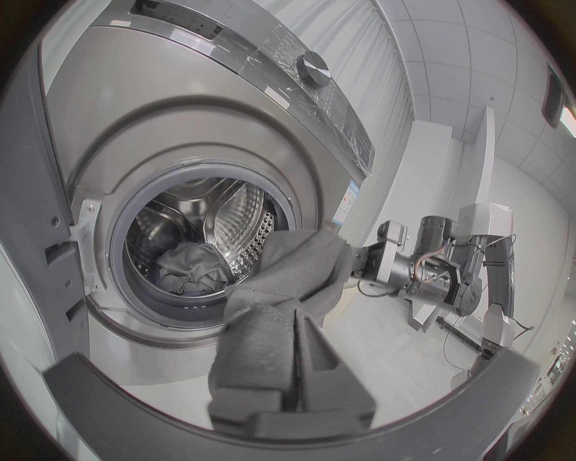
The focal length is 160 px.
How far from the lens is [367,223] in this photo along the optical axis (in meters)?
2.053

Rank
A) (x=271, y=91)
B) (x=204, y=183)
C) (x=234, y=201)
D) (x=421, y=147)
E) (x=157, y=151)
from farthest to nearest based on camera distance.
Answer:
(x=421, y=147)
(x=234, y=201)
(x=204, y=183)
(x=271, y=91)
(x=157, y=151)

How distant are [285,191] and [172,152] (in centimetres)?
16.9

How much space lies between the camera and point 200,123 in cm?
13.5

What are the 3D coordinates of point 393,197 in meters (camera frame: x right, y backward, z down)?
(1.673, -2.123, -0.517)

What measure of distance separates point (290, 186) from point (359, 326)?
119.8 centimetres

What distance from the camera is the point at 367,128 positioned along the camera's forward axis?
1.167m

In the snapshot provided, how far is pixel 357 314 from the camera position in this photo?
113.6 cm

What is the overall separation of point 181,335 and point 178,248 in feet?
0.771

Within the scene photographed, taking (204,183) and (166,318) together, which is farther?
(204,183)

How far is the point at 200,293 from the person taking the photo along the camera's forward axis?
0.330 meters

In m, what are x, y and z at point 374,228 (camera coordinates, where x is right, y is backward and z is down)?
(1.372, -2.250, -0.026)

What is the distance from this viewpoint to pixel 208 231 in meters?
0.465

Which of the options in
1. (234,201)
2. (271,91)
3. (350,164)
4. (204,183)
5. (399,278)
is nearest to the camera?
(271,91)

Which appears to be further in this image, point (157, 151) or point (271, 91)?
point (271, 91)

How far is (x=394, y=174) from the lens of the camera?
2052 millimetres

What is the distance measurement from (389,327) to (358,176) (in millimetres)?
1429

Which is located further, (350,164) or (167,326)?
(350,164)

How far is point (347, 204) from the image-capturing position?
1.235 feet

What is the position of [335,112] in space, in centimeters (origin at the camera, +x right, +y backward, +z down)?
(8.2, -21.7, -19.9)

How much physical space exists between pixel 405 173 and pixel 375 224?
98.4cm

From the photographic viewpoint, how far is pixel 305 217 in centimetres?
31.1

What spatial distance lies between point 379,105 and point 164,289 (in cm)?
201.4
